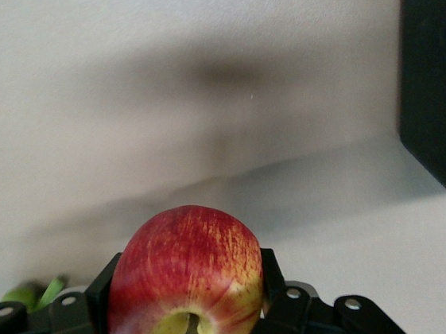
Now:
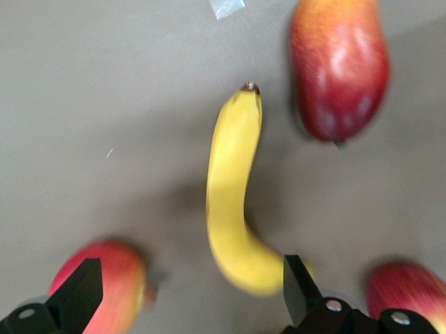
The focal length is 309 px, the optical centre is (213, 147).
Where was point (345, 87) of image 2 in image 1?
out of view
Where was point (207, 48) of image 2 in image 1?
out of view
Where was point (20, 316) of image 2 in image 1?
on the gripper
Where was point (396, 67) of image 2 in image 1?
out of view
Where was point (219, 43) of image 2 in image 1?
out of view
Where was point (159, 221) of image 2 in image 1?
out of view
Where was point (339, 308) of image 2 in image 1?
on the gripper
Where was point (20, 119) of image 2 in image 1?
out of view
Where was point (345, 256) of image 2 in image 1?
[124, 175]
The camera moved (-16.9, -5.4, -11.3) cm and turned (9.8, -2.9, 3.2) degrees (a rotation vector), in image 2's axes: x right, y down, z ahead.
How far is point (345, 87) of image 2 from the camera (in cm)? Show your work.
Match in image 1: out of view, so can't triangulate
Estimated depth ≈ 20.1 cm
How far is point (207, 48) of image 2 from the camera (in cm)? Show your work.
Match in image 1: out of view, so can't triangulate
Estimated depth ≈ 24.9 cm
